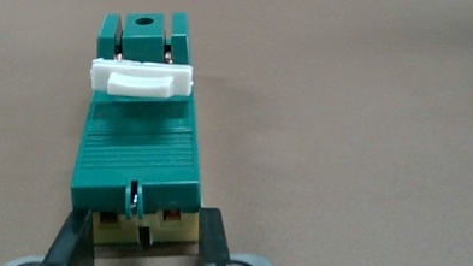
From end to end, how long is the white slider @ (116,77)?
Answer:
~0.039 meters
